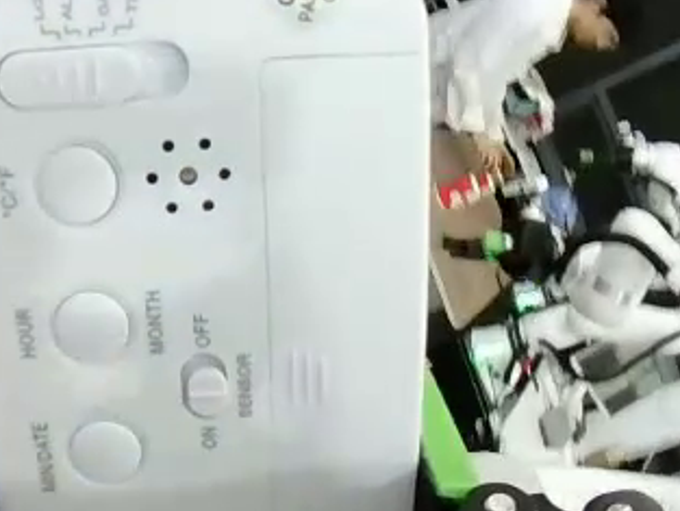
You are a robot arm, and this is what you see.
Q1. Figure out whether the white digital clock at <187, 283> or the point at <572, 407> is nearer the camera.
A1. The white digital clock at <187, 283>.

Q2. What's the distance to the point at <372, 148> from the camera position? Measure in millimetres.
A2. 103 millimetres.

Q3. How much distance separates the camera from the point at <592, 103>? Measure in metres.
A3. 4.722 metres.

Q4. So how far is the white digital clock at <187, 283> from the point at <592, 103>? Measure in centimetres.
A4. 498.1 centimetres.

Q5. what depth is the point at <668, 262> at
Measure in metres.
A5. 1.075 metres.

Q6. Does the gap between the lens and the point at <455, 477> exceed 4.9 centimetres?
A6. Yep.

